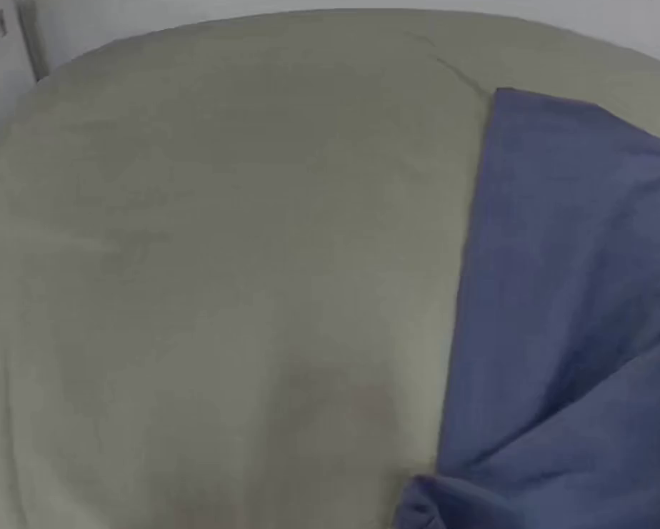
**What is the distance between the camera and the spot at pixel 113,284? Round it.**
About 20 centimetres from the camera.

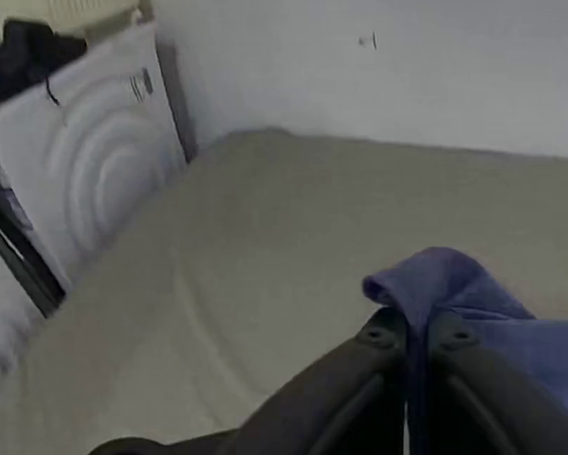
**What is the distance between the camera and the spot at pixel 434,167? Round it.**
About 91 centimetres from the camera.

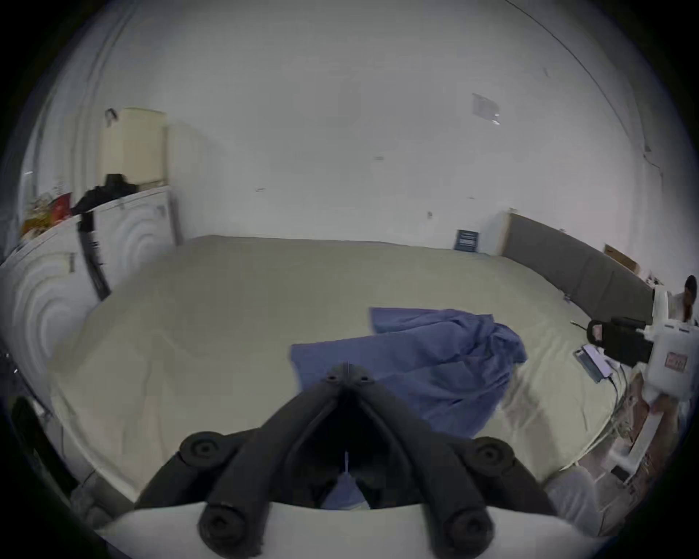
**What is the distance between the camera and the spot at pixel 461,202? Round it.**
About 109 centimetres from the camera.

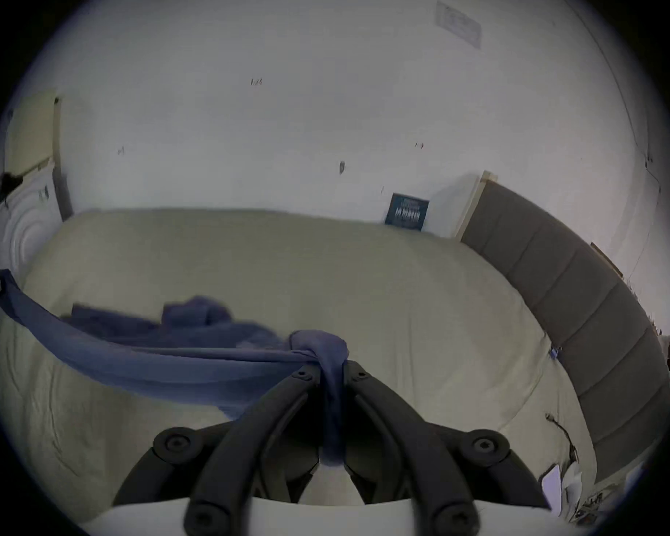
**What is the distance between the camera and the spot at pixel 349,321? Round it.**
About 36 centimetres from the camera.

